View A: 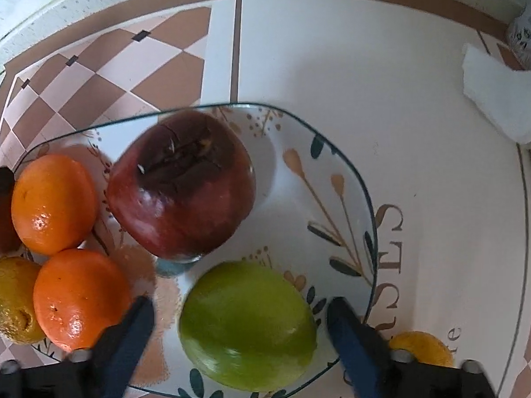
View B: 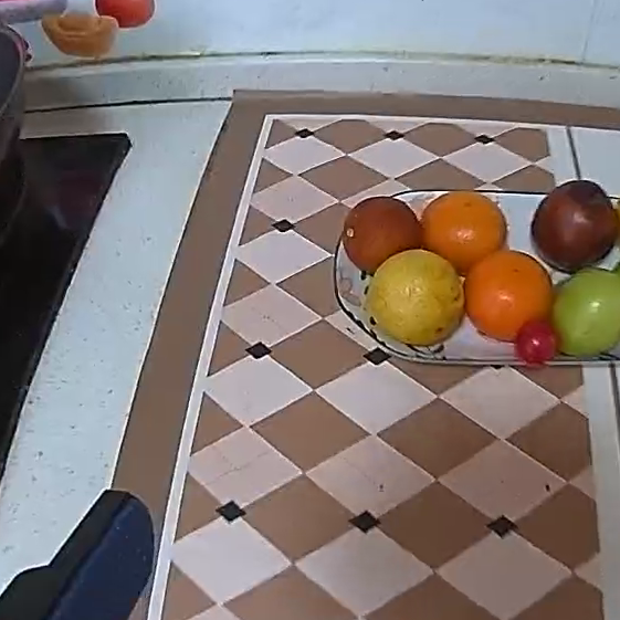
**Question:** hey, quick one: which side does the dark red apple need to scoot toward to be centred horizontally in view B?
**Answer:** Left.

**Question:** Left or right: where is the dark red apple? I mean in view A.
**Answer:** Left.

